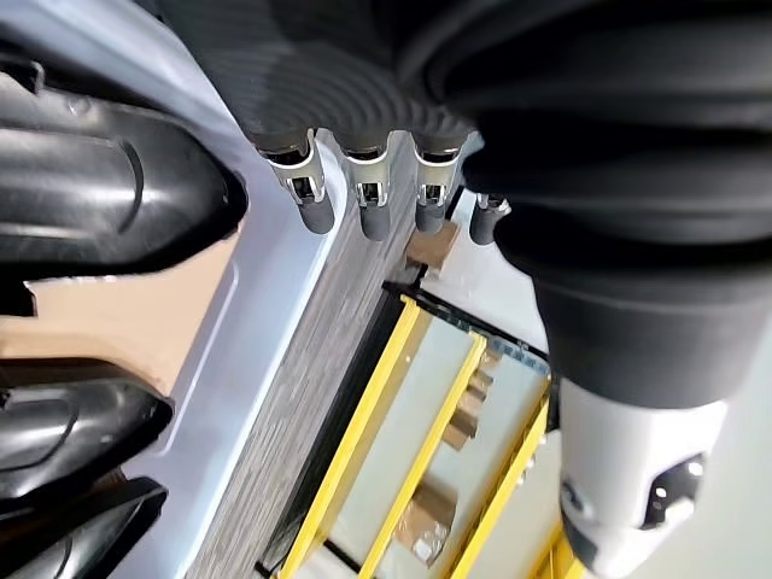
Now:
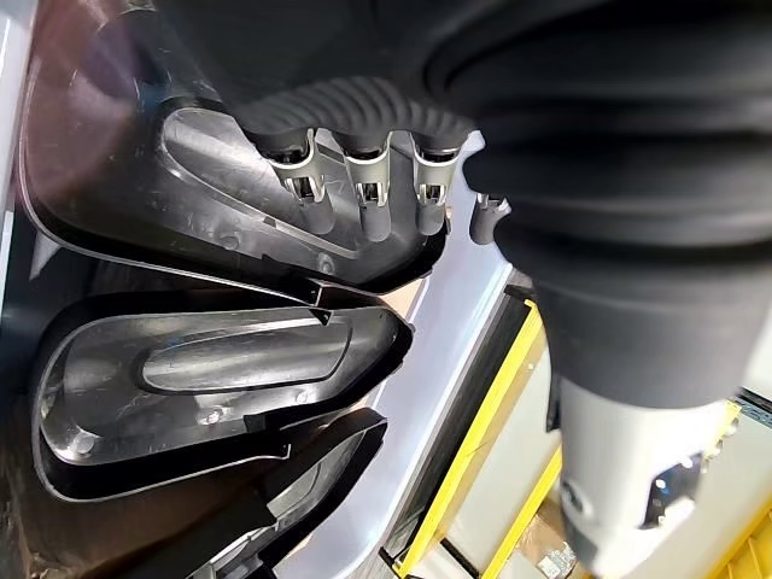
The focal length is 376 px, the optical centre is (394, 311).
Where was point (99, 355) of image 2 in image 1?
out of view
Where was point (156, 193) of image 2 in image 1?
out of view
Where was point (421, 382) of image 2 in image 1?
[234, 385]
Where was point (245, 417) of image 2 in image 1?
out of view
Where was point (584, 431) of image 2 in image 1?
on the gripper
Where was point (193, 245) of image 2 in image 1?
out of view
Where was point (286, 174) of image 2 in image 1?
on the gripper
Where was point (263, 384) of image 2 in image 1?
out of view
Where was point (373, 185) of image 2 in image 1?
on the gripper
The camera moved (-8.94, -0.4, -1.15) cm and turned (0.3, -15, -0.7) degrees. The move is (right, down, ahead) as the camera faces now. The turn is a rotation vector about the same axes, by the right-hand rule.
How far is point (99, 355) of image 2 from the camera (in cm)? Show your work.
Same point in image 1: out of view, so can't triangulate
Depth: about 20.6 cm
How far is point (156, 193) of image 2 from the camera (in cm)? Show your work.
Same point in image 1: out of view, so can't triangulate
Depth: about 19.8 cm
